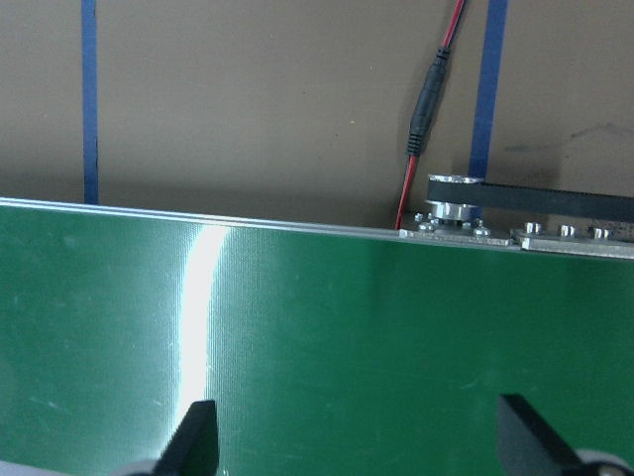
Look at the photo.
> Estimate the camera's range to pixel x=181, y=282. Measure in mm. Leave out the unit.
225
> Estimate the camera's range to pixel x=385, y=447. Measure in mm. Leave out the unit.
222
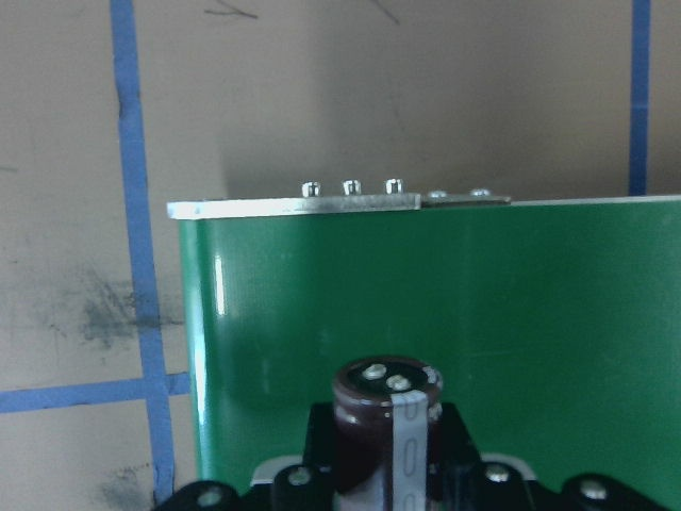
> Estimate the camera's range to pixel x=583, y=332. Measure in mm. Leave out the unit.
184
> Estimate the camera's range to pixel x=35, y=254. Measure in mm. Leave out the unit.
218
